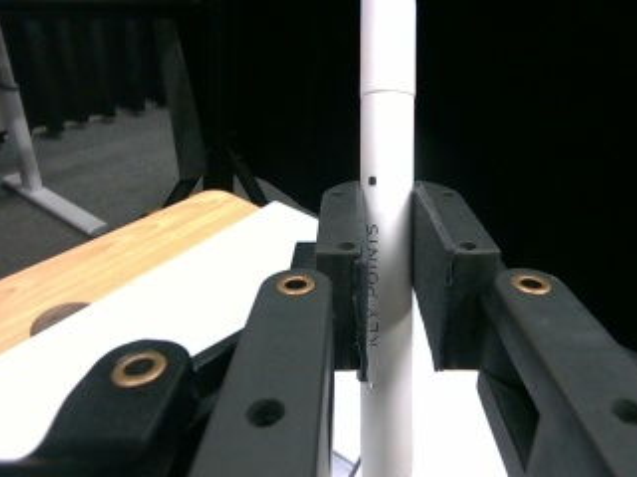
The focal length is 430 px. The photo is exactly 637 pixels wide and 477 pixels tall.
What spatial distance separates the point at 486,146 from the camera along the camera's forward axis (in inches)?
25.20

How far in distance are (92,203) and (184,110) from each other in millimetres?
558

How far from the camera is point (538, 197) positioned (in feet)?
1.975

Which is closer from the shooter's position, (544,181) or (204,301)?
(204,301)

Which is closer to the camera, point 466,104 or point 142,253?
point 142,253

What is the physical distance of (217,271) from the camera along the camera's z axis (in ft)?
1.309

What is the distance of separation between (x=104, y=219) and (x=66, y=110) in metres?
0.845

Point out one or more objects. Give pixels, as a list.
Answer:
- white pen (387,140)

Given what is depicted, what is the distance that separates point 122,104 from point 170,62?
3.884 ft

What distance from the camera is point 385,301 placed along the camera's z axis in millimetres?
107

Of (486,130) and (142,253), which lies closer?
(142,253)

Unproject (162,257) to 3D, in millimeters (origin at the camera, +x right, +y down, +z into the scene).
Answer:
(-150, 18, 430)

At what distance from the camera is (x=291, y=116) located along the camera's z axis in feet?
3.350

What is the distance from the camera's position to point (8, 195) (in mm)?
1585

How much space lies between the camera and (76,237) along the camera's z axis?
1.427 metres

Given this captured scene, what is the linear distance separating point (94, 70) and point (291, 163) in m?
1.500

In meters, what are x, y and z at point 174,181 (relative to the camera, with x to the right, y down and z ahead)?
(-0.578, -0.229, 1.793)

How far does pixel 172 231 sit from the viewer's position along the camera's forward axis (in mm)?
469
